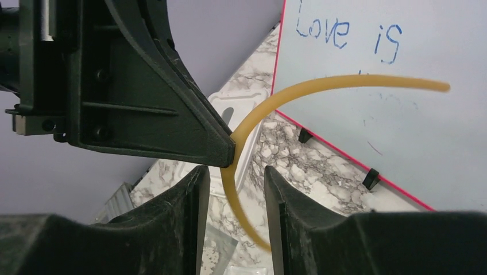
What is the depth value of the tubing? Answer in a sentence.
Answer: Measured from the camera, the tubing is 12.9 cm away.
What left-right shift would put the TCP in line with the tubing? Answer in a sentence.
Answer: Centering the tool tip on the tubing calls for a sideways translation of 0.6 cm to the right.
